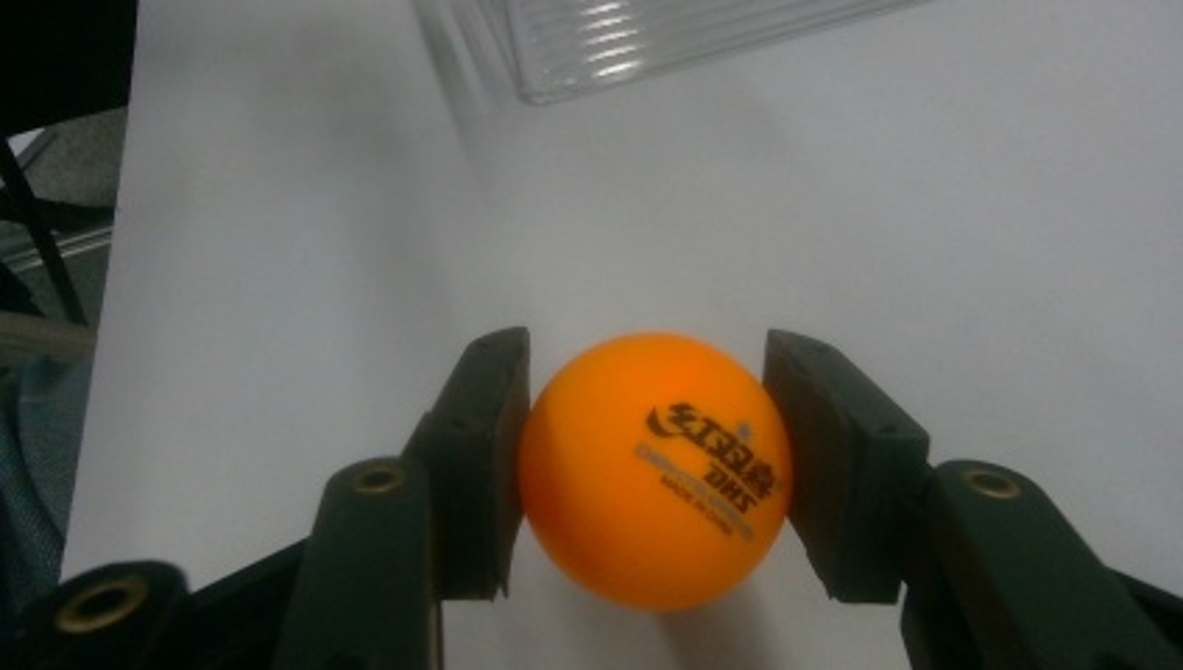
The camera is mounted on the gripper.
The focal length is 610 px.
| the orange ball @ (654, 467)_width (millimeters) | 31 |
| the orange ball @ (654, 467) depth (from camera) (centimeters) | 6 |
